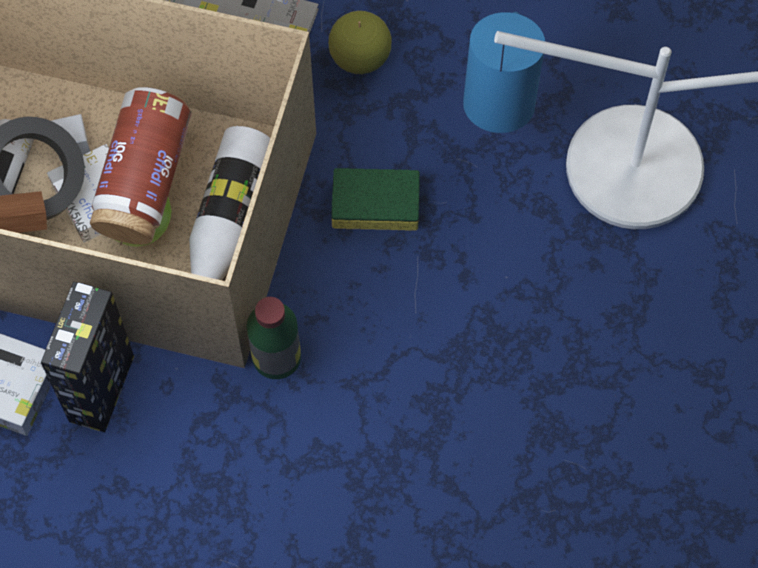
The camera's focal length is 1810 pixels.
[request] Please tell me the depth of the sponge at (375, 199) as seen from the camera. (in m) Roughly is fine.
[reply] 2.0
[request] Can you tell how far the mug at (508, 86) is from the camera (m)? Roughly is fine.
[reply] 1.9
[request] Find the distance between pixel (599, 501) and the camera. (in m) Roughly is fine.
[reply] 1.9
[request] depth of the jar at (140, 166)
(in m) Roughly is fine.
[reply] 1.9
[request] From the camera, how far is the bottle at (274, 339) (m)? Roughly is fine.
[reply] 1.9
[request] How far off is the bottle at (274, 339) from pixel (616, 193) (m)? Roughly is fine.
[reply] 0.4
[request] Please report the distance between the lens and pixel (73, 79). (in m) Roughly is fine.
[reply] 2.1
